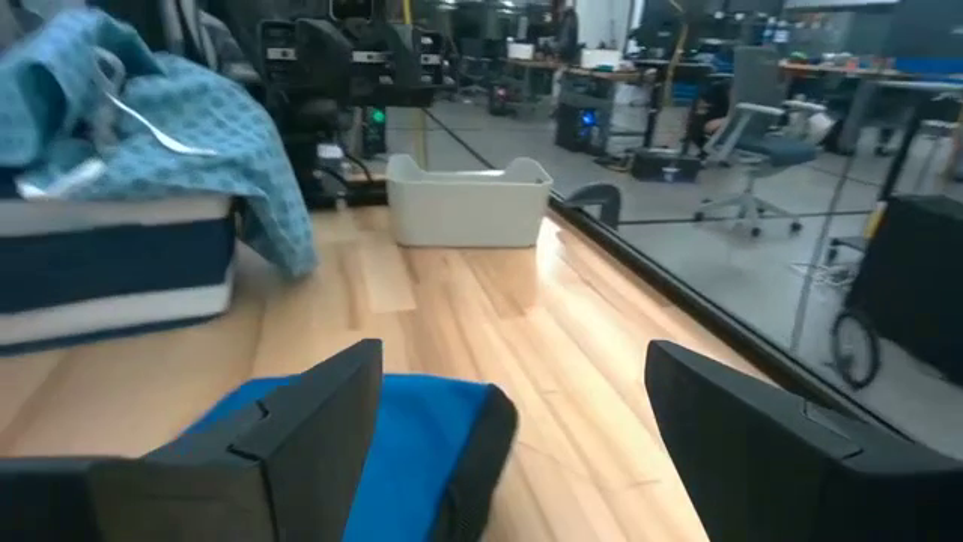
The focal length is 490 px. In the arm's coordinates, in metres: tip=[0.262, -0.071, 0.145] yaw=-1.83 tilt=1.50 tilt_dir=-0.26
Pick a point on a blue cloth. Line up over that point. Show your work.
Blue cloth: at (196, 104)
Going straight down, the gripper lands: below the picture
Error right in the picture ≈ -0.231 m
Error up in the picture ≈ 0.302 m
Picture right, in the arm's axes = (cos(yaw), sin(yaw)) = (cos(-1.83), sin(-1.83)) = (-0.256, -0.967)
Picture up, in the arm's axes = (-sin(yaw), cos(yaw)) = (0.967, -0.256)
Move = error right * picture right + error up * picture up = -0.231 * (-0.256, -0.967) + 0.302 * (0.967, -0.256) = (0.351, 0.146) m
New position = tip + move = (0.262, -0.071) + (0.351, 0.146) = (0.613, 0.075) m
Length of the move = sqrt(0.351^2 + 0.146^2) = 0.380 m
Lined up already (within 0.02 m)? 0.380 >= 0.02, so no
